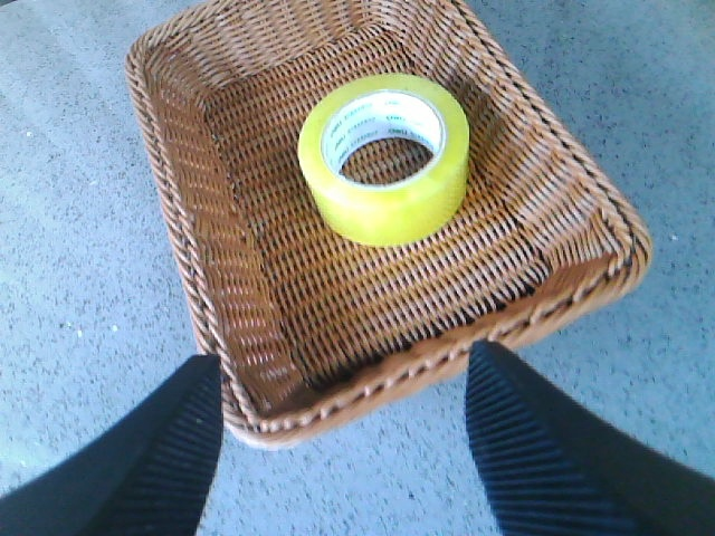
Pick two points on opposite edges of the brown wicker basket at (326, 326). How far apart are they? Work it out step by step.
True span ≈ 23.8 cm
Opposite edges: (175, 255), (539, 98)
Span in the image = √((539 − 175)² + (255 − 98)²) = 396 px
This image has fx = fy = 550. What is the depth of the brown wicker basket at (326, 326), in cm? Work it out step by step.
Distance = focal length × true span ÷ span in the image = 550 × 23.8 ÷ 396 = 33.1 cm
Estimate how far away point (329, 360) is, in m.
0.335
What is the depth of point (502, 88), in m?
0.352
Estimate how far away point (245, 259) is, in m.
0.365
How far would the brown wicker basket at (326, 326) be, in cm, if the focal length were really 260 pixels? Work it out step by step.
Distance = focal length × true span ÷ span in the image = 260 × 23.8 ÷ 396 = 15.6 cm
